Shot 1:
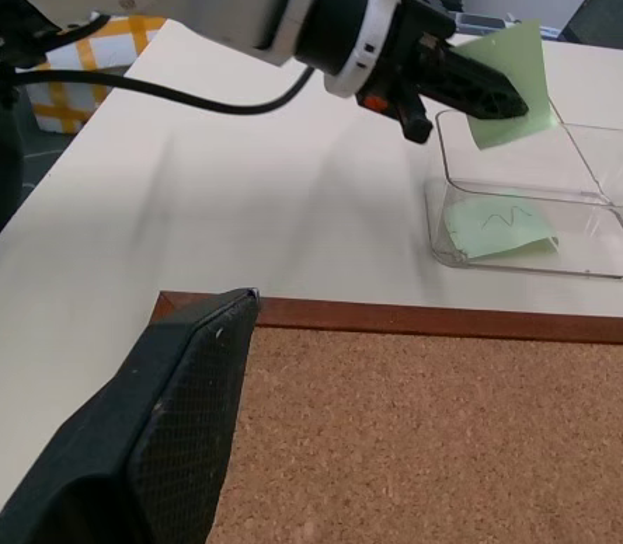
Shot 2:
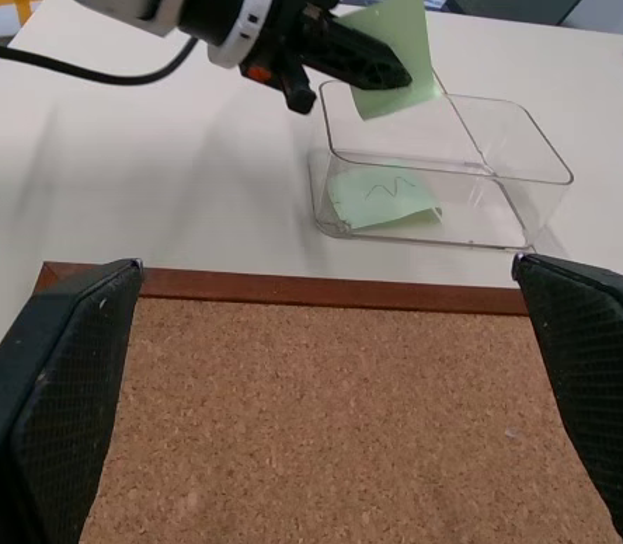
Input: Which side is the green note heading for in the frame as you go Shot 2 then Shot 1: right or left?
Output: right
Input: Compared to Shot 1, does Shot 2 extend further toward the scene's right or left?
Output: right
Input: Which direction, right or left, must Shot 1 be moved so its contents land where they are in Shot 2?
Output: left
